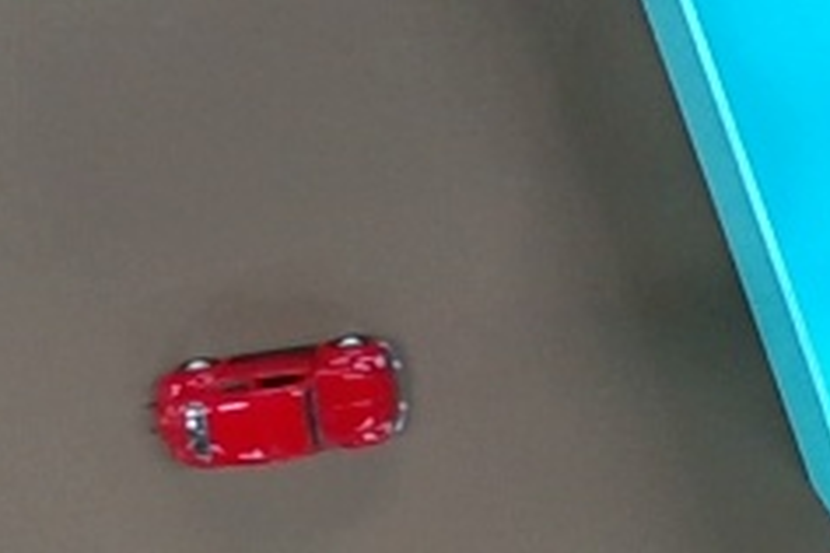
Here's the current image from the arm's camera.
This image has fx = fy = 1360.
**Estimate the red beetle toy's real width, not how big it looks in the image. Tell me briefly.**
roughly 3.9 cm

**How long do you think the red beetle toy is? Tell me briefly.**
9.1 cm or so.

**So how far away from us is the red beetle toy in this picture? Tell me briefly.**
That's 49.3 cm.

